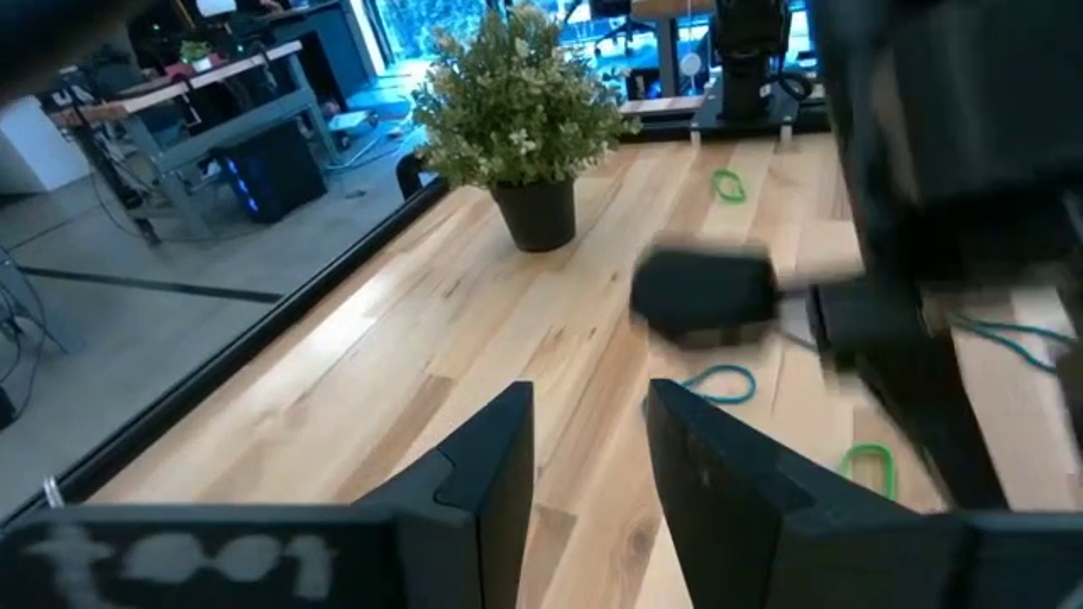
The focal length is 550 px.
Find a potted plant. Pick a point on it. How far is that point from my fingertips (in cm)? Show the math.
Where the fingertips would meet: pixel (596, 406), depth ~ 11.0 cm
Potted plant: pixel (516, 112), depth ~ 44.6 cm
Forward = object depth - fingertip depth = 44.6 - 11.0 = 33.6 cm
Right of the fingertips ~ -3.3 cm
Down from the fingertips ~ -18.0 cm
Distance = sqrt(forward**2 + right**2 + down**2) = sqrt(33.6**2 + (-3.3)**2 + (-18.0)**2) = 38.3 cm
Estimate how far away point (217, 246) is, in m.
3.143
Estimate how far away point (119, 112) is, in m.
2.749
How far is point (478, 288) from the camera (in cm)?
52.6
